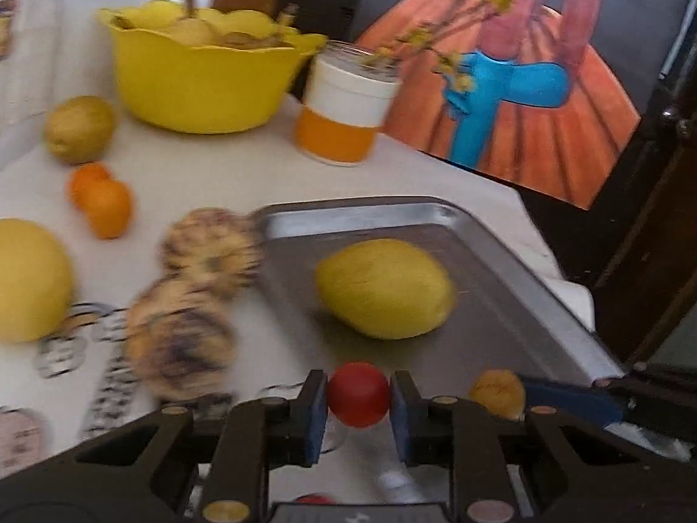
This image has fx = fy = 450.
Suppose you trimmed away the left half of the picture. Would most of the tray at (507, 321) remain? yes
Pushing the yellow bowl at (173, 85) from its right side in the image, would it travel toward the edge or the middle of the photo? the edge
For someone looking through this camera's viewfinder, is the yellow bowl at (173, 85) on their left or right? left
